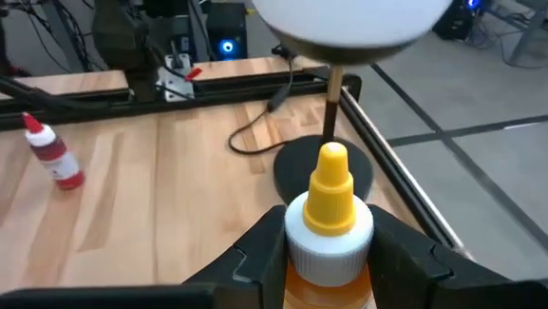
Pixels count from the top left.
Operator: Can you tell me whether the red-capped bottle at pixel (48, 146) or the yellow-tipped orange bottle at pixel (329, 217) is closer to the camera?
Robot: yellow-tipped orange bottle
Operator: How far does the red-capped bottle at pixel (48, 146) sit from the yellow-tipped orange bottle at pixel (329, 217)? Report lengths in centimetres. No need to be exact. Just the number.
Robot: 46
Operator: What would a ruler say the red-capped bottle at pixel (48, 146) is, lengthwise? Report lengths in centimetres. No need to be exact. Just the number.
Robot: 12
